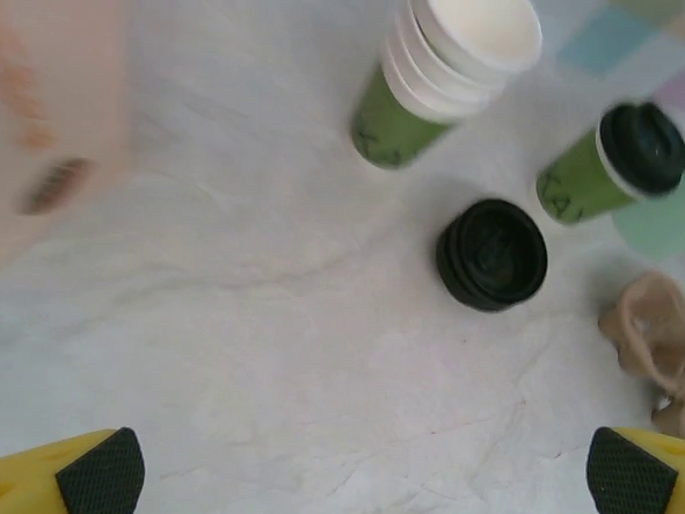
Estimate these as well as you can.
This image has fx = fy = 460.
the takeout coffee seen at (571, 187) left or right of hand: right
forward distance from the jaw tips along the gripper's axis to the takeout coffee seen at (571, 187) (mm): 345
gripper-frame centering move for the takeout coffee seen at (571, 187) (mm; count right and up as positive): (196, -34)
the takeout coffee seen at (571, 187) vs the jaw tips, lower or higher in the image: higher
